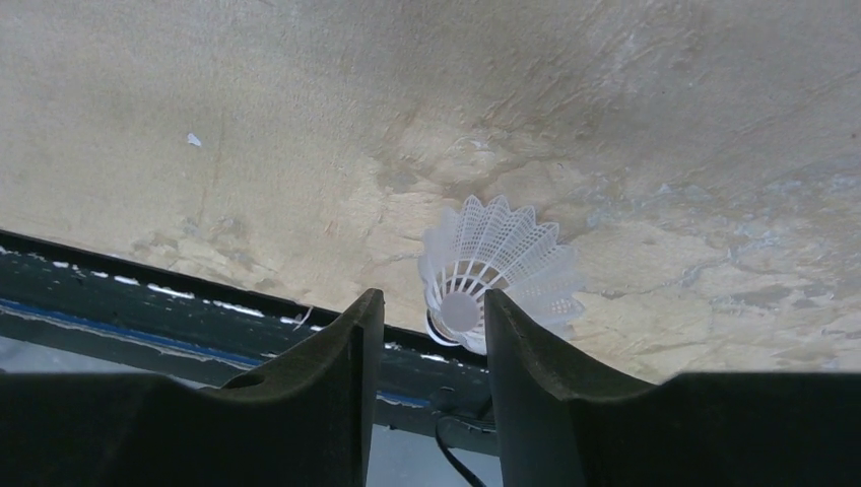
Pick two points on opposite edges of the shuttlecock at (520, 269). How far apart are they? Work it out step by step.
Real span ≈ 6.7 cm
Edges: (423, 282), (574, 262)
Apparent span = √((574 − 423)² + (282 − 262)²) = 152 px
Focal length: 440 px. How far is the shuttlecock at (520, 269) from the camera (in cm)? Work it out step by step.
Distance from the camera = focal length × real span / apparent span = 440 × 6.7 / 152 = 19.4 cm
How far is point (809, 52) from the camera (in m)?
0.12
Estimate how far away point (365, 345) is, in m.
0.10
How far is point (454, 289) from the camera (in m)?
0.19
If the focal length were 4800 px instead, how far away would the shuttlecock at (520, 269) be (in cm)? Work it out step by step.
Distance from the camera = focal length × real span / apparent span = 4800 × 6.7 / 152 = 211.6 cm
